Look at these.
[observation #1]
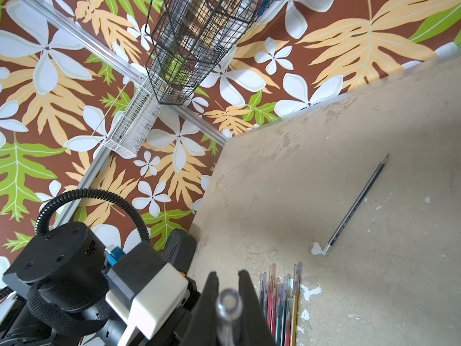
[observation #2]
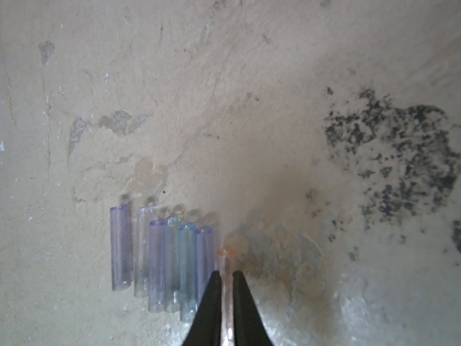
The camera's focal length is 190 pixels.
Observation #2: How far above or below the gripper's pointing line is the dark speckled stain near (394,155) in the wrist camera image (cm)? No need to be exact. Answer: Up 6 centimetres
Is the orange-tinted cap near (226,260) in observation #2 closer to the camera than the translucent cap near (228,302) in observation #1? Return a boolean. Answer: False
